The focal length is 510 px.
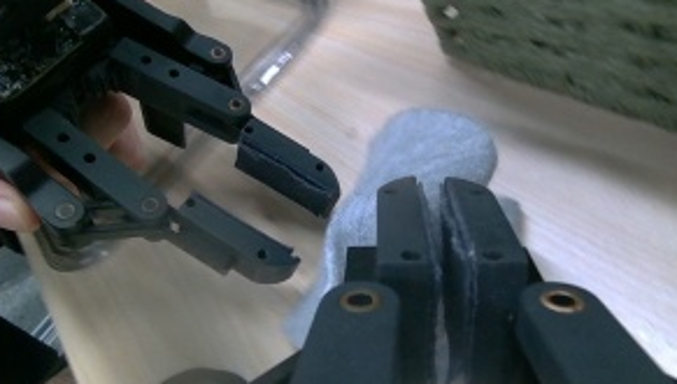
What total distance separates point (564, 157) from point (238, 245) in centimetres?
10.7

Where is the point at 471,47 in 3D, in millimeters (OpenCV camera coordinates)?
(52, -56, 192)

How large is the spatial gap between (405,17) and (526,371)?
0.202 metres

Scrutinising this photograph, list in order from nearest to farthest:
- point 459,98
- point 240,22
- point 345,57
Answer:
point 459,98 → point 345,57 → point 240,22

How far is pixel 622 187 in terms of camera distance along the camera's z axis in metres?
0.145

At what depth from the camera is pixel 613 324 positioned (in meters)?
0.062

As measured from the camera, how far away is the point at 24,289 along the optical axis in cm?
142.5

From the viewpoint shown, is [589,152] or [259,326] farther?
[259,326]

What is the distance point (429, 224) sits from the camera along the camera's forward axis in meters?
0.086

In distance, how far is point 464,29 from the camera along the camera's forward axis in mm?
185

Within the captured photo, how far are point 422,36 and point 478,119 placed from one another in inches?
2.43

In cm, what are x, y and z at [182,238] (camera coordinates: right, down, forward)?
(-4.8, 1.4, 16.1)

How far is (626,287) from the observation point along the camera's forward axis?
130mm

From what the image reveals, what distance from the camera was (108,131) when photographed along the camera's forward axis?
196 mm

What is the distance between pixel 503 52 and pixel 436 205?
0.099m

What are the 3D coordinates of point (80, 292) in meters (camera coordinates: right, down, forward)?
(-0.120, 0.047, 0.247)

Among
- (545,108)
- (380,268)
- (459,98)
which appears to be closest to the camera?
(380,268)

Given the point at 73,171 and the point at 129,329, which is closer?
the point at 73,171

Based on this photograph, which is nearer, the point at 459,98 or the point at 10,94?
the point at 10,94

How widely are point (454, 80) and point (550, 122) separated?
4.7 centimetres

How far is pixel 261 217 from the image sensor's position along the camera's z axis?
0.215 m

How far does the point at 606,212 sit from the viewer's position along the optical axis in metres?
0.143

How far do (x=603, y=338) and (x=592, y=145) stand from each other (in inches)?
4.49
